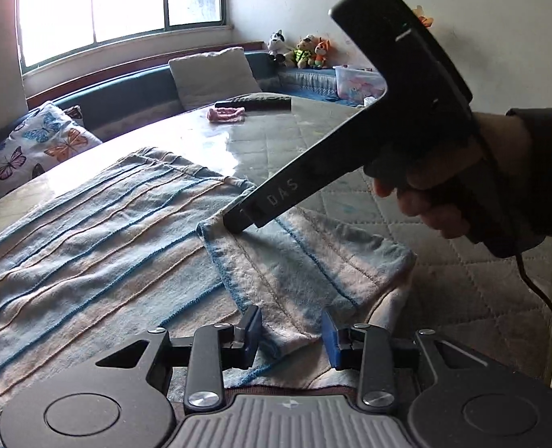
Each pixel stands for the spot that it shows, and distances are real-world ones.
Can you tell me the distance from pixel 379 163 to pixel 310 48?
2405mm

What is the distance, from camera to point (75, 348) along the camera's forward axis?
0.156m

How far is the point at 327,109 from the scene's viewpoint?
58.2 cm

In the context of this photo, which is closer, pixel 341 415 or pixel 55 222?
pixel 341 415

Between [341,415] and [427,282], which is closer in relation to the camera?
[341,415]

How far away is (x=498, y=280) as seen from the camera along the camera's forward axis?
0.188m

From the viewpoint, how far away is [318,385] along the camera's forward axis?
131mm

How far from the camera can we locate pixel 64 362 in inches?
5.72

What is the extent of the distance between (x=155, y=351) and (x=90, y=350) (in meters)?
0.123

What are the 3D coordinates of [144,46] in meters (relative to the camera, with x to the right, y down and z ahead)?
(-1.170, -1.572, 2.114)

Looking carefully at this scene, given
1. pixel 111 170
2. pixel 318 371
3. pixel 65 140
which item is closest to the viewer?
pixel 318 371

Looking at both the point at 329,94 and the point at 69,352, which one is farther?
the point at 329,94

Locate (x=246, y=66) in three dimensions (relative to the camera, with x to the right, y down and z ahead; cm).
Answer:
(-22.8, -116.5, 199.3)

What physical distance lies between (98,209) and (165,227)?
11.1 cm

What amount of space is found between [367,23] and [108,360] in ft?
0.548

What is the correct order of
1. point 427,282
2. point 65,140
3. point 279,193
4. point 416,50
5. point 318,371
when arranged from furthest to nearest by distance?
point 65,140
point 427,282
point 279,193
point 318,371
point 416,50

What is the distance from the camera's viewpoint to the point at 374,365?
7.4 cm

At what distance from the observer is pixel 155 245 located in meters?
0.240

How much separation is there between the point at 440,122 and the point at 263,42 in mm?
2898

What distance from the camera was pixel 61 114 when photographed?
4.002 ft

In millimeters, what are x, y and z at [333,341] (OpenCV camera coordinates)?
(22, 45, 106)

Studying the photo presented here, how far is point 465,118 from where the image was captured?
0.116 m

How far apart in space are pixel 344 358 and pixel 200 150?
37.8 cm
